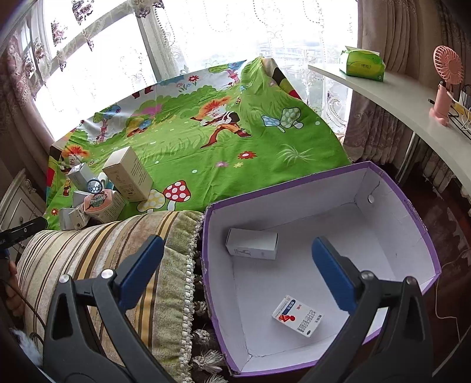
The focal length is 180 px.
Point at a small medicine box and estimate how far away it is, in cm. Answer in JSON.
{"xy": [297, 319], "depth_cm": 18.9}
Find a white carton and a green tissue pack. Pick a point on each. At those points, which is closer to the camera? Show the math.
White carton: at (252, 243), depth ≈ 28.5 cm
Green tissue pack: at (362, 63), depth ≈ 34.1 cm
Comparison: 28.5 < 34.1
Answer: white carton
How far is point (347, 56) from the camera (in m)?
0.348
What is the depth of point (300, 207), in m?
0.313
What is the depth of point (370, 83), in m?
0.342
